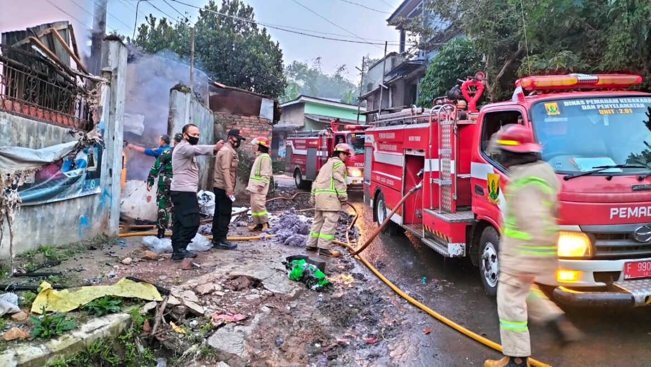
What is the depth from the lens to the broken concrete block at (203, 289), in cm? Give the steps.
Edge pixels: (195, 291), (214, 286)
True span across the line of sight ~ 20.8 cm
Apparent span = sqrt((214 - 195)**2 + (291 - 286)**2) = 20 px
Focal length ~ 430 px
Distance = focal length * true span / apparent span = 430 * 20.8 / 20 = 447.2 cm
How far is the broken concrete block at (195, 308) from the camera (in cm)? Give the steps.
Edge pixels: (182, 301), (204, 313)
True span across the line of sight ~ 22.8 cm
Apparent span = sqrt((204 - 182)**2 + (313 - 301)**2) = 25 px
Distance = focal length * true span / apparent span = 430 * 22.8 / 25 = 392.2 cm
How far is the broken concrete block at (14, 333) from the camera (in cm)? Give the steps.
Edge pixels: (2, 336), (29, 333)
True span across the line of sight ~ 18.8 cm
Apparent span = sqrt((29 - 2)**2 + (336 - 333)**2) = 27 px
Distance = focal length * true span / apparent span = 430 * 18.8 / 27 = 299.4 cm
